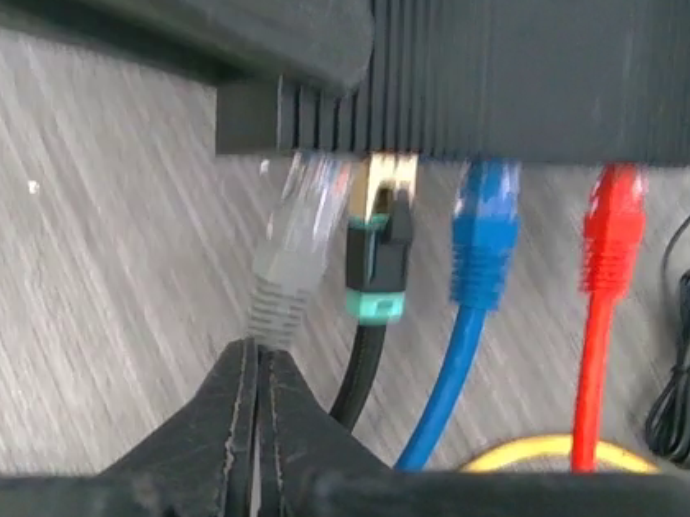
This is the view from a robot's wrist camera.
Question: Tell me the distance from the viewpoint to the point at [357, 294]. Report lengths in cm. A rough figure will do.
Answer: The depth is 15cm.

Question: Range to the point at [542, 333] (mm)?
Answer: It's roughly 236mm from the lens.

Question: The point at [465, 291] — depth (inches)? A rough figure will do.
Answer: Close to 6in.

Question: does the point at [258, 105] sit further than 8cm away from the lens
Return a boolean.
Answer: True

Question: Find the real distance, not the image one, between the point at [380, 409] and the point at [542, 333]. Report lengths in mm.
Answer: Roughly 59mm.

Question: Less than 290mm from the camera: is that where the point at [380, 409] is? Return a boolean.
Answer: True

